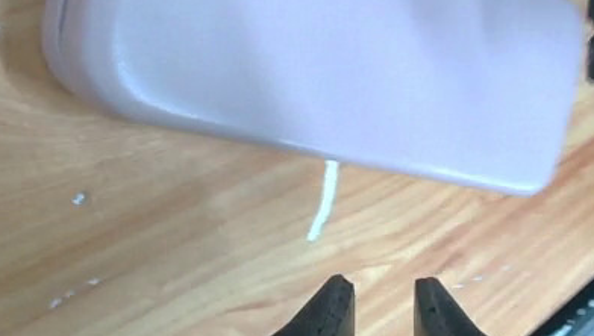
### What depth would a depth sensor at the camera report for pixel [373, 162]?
Approx. 6.9 inches.

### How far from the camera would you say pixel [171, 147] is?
Approx. 6.9 inches.

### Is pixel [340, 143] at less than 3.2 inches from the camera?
No.

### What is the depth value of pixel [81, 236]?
Approx. 6.5 inches.

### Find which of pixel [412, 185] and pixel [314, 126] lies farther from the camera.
Pixel [412, 185].

